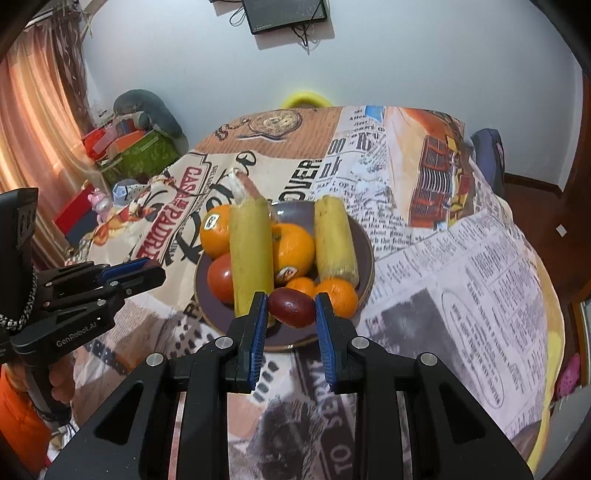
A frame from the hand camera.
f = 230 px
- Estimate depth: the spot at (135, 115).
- 109.6 centimeters.
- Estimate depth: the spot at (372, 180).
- 31.5 centimeters.
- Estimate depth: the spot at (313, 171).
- 37.7 centimeters.
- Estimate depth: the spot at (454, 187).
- 27.7 centimeters.
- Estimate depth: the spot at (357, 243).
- 23.2 centimeters.
